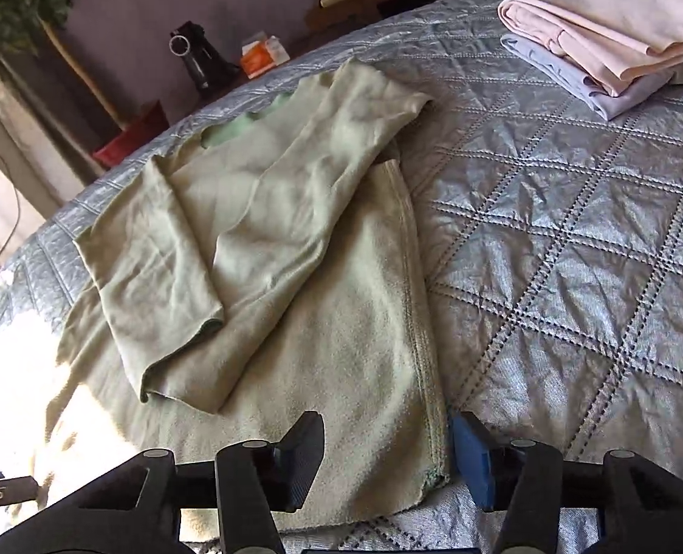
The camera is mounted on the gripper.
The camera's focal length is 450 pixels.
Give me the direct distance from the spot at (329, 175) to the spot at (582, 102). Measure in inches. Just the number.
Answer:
7.1
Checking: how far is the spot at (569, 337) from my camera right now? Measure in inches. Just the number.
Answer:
6.5
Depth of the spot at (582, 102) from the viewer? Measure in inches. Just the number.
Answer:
10.4
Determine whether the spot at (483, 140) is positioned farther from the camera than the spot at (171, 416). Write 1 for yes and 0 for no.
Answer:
1
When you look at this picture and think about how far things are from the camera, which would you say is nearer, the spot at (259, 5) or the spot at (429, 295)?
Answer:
spot at (429, 295)
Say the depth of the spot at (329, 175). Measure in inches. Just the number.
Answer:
11.4
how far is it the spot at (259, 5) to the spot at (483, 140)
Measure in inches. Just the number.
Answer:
53.2
